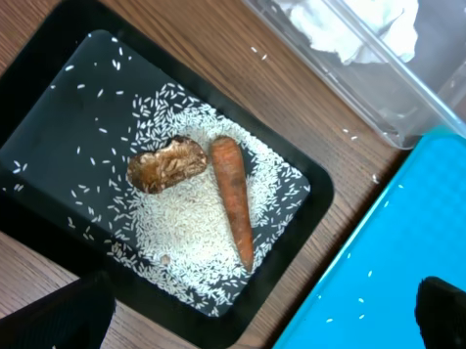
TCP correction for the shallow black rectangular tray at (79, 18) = Left by 15 centimetres, then up by 8 centimetres.
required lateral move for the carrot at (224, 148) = Left.
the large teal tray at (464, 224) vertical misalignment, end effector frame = Down by 13 centimetres.
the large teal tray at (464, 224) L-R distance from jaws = Right by 22 centimetres.
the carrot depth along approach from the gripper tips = 19 centimetres.
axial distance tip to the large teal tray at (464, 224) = 22 centimetres.
